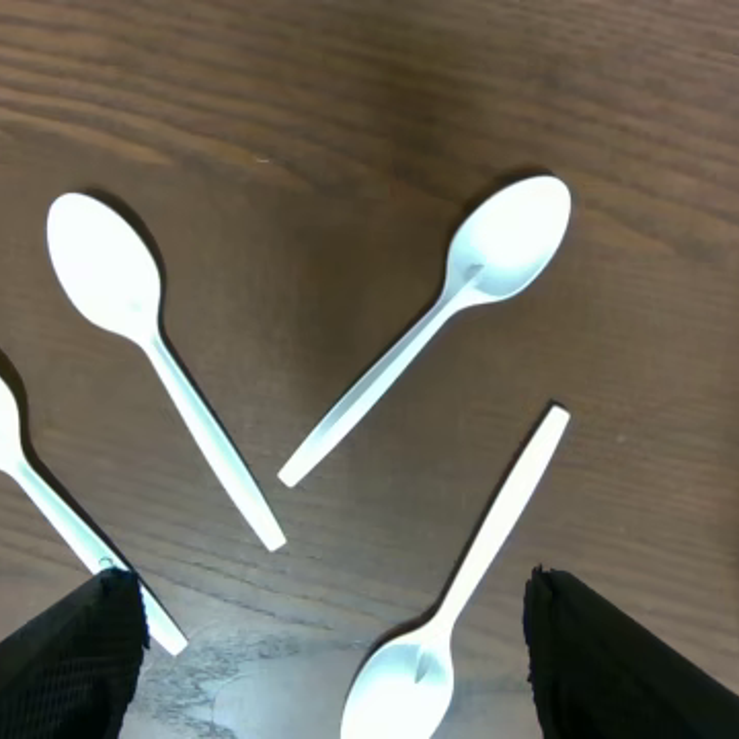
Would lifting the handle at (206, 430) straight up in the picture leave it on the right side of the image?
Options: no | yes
no

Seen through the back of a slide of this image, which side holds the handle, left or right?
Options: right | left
right

